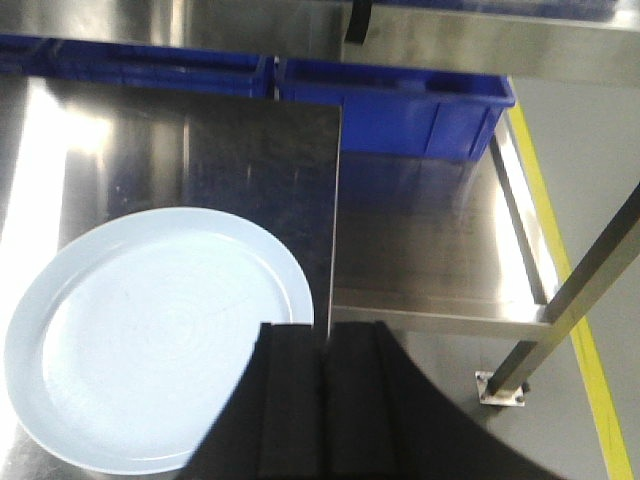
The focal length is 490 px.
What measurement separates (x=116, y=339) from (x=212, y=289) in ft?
0.220

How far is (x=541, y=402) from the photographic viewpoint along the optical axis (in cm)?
113.7

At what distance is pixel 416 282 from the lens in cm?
89.6

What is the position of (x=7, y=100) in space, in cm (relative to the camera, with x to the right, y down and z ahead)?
(-30.4, -12.2, 48.3)

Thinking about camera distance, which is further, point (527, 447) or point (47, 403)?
point (527, 447)

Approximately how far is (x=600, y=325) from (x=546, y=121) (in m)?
0.841

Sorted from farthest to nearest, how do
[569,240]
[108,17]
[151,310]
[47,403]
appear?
[569,240] > [108,17] > [151,310] > [47,403]

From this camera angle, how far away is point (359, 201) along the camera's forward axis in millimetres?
1046

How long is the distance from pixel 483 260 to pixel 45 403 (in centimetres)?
80.1

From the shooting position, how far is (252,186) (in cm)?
42.5

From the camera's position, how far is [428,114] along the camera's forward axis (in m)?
1.057

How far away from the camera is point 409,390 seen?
3.57 inches

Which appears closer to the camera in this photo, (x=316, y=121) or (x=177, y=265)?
(x=177, y=265)

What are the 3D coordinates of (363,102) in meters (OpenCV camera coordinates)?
(0.084, -0.259, 1.040)

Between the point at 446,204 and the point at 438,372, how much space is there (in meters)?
0.398

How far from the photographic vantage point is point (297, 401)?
0.294 ft

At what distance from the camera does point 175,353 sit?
0.313 m

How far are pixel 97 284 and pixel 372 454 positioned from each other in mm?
305

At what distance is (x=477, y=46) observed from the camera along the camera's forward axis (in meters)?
0.475

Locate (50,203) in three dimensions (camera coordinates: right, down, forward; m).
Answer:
(-0.215, -0.019, 0.396)

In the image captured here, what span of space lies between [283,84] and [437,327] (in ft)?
1.823

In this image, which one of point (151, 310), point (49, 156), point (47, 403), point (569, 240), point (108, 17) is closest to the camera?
point (47, 403)

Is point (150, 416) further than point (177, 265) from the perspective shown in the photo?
No
